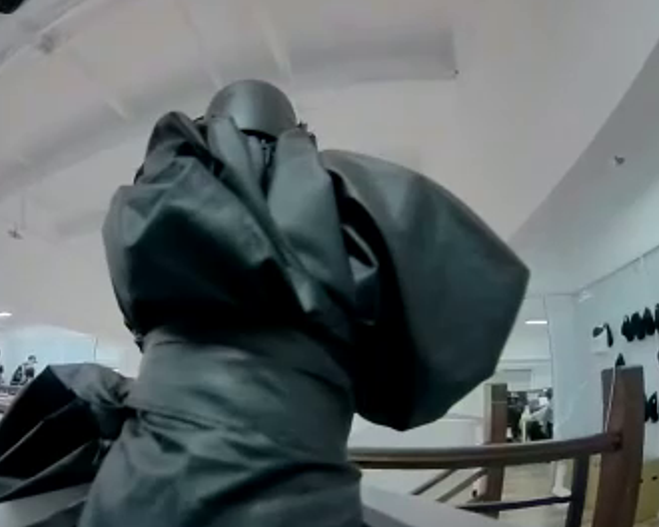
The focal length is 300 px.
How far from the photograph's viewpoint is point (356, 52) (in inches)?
86.66

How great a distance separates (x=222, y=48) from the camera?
1980 mm

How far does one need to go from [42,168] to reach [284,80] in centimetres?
256.2

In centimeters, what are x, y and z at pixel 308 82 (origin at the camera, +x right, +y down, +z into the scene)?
(-9.3, -139.2, 227.1)

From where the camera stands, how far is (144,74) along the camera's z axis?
6.329 ft

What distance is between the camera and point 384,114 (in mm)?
2831

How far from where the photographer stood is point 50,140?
202.4 cm

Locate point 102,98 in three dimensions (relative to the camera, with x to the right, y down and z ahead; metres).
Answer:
(-1.711, -1.473, 1.936)

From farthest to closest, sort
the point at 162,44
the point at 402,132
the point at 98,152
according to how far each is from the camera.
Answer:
the point at 402,132, the point at 98,152, the point at 162,44

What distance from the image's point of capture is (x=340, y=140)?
3083 millimetres

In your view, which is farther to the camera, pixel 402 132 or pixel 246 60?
pixel 402 132

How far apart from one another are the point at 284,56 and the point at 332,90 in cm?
42.9

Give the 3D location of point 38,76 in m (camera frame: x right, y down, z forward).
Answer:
(-1.997, -1.589, 1.484)

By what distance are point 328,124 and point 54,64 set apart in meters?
2.329

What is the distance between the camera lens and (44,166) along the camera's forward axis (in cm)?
221.1

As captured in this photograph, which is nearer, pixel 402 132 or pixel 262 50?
pixel 262 50

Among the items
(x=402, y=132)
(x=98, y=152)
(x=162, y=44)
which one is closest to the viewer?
(x=162, y=44)

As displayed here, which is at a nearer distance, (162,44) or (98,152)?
(162,44)

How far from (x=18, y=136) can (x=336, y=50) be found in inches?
112.92

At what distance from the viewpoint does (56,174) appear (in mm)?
2330

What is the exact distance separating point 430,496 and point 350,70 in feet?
10.572

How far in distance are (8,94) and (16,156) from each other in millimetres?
853

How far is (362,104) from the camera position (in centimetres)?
269.5
